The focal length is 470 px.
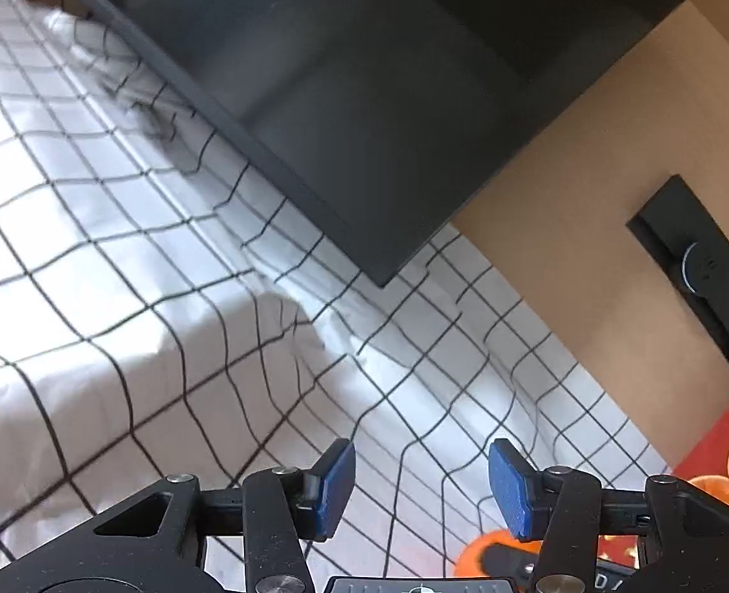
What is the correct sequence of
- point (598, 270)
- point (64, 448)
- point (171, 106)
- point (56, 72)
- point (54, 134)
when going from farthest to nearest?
1. point (598, 270)
2. point (171, 106)
3. point (56, 72)
4. point (54, 134)
5. point (64, 448)

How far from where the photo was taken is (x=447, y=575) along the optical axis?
10.61 inches

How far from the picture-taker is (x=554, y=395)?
0.482m

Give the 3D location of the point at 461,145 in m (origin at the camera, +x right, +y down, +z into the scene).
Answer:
(0.070, -0.113, 0.336)

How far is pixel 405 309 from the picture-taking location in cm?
44.1

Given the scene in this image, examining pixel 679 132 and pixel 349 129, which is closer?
pixel 349 129

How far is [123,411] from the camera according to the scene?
164mm

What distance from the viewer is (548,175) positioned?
46.3cm

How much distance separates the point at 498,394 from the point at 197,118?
0.388m

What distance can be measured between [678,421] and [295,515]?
1.777 feet

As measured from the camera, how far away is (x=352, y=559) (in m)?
0.223

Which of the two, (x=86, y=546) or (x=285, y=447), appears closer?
(x=86, y=546)

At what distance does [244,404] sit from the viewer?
252 millimetres

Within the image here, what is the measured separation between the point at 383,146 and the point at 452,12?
0.130 m

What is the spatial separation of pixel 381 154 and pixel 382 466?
0.752ft

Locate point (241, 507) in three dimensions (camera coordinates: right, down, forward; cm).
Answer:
(-2.7, 4.3, 9.0)

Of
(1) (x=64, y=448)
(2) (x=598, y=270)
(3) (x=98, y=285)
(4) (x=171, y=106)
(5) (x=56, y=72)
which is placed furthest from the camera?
(2) (x=598, y=270)

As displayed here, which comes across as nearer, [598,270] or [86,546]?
[86,546]

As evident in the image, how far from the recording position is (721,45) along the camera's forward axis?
1.330ft

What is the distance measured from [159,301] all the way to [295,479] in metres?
0.140

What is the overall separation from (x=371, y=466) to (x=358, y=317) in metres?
0.141

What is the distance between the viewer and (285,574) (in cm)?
6.2

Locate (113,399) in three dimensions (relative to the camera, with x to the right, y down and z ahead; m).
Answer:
(-0.096, 0.036, 0.159)
